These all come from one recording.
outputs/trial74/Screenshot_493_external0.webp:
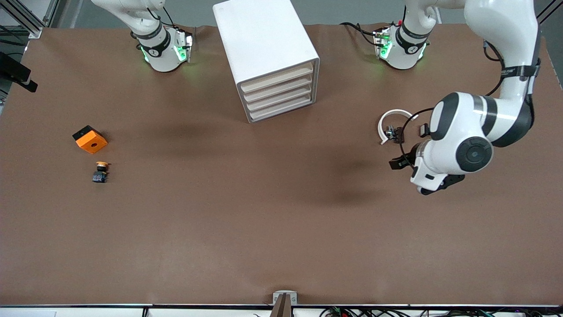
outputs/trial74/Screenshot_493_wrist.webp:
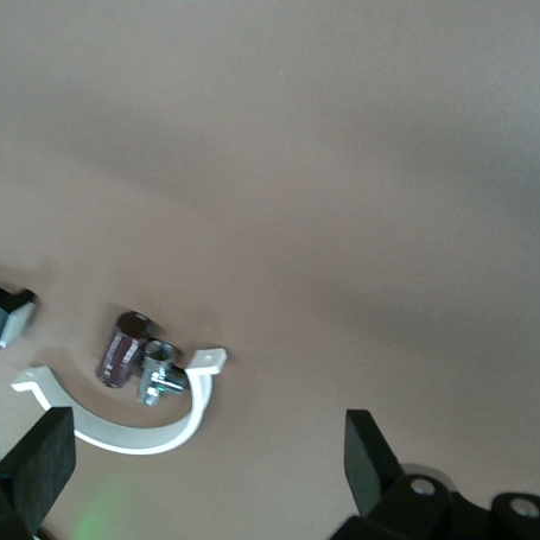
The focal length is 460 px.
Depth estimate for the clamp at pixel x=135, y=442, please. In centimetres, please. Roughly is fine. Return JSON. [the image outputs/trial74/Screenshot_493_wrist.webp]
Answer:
{"answer_cm": 42}
